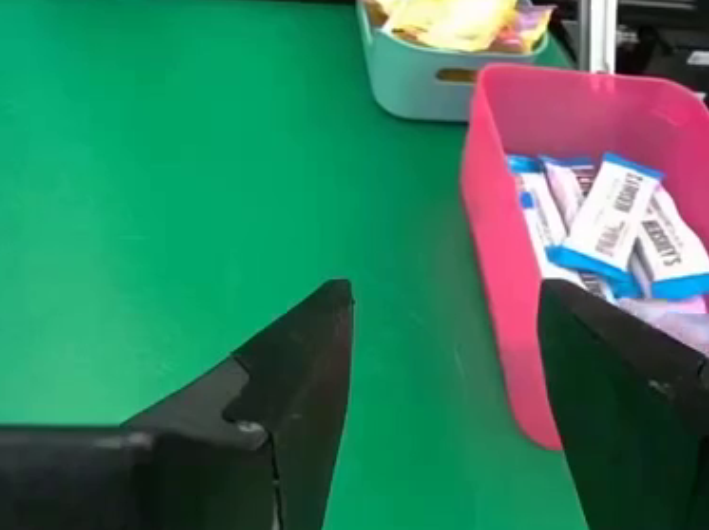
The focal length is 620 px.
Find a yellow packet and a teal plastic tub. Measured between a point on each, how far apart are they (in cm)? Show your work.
Yellow packet: at (453, 18), depth ≈ 35.9 cm
Teal plastic tub: at (424, 76), depth ≈ 35.1 cm
Difference in the image plane ≈ 4.0 cm
Depth difference = 35.9 - 35.1 = 0.8 cm
Distance = √(difference in the image plane² + depth difference²) = √(4.0² + 0.8²) = 4.1 cm
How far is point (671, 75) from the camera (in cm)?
55.1
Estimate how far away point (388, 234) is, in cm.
32.2
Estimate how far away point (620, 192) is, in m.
0.325
